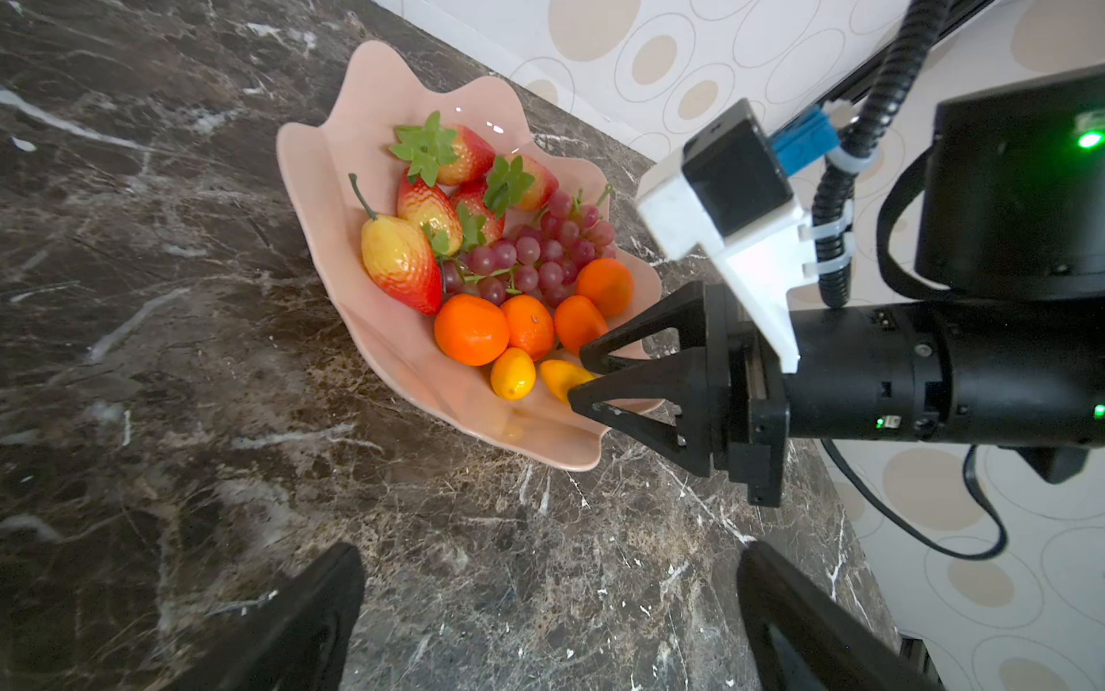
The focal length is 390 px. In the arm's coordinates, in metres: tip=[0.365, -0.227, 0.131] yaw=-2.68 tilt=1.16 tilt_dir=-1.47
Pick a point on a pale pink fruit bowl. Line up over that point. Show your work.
Pale pink fruit bowl: pixel (535, 425)
Spot straight below the gripper: (375, 589)
Offset right in the image ≈ 0.056 m
Offset up in the image ≈ 0.072 m
Image right, in the arm's axes = (cos(yaw), sin(yaw)) = (cos(-2.68), sin(-2.68)) = (-0.895, -0.445)
Image up, in the arm's axes = (-sin(yaw), cos(yaw)) = (0.445, -0.895)
Move = offset right × image right + offset up × image up = 0.056 × (-0.895, -0.445) + 0.072 × (0.445, -0.895) = (-0.018, -0.089) m
Target = tip + move = (0.365, -0.227) + (-0.018, -0.089) = (0.347, -0.316) m
Distance to move = √((-0.018)² + (-0.089)²) = 0.091 m
Lined up already (within 0.02 m)? 0.091 ≥ 0.02, so no
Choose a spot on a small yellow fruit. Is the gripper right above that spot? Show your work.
Small yellow fruit: pixel (512, 370)
Spot straight below the gripper: (375, 589)
Offset right in the image ≈ 0.041 m
Offset up in the image ≈ 0.100 m
Image right, in the arm's axes = (cos(yaw), sin(yaw)) = (cos(-2.68), sin(-2.68)) = (-0.895, -0.445)
Image up, in the arm's axes = (-sin(yaw), cos(yaw)) = (0.445, -0.895)
Move = offset right × image right + offset up × image up = 0.041 × (-0.895, -0.445) + 0.100 × (0.445, -0.895) = (0.008, -0.108) m
Target = tip + move = (0.365, -0.227) + (0.008, -0.108) = (0.373, -0.335) m
Distance to move = √(0.008² + (-0.108)²) = 0.108 m
Lined up (within 0.02 m)? 0.108 ≥ 0.02, so no
